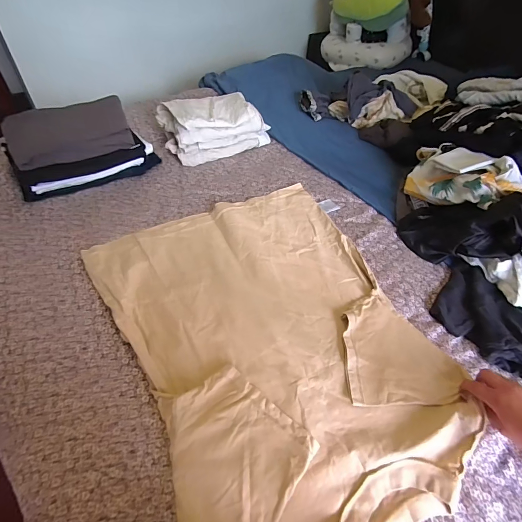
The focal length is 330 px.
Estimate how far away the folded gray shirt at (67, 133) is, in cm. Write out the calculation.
Endpoints: (6, 144), (128, 122)
Physical size ~ 29.2 cm
Apparent size = sqrt((128 - 6)**2 + (144 - 122)**2) = 124 px
Depth = focal length * physical size / apparent size = 330 * 29.2 / 124 = 77.7 cm
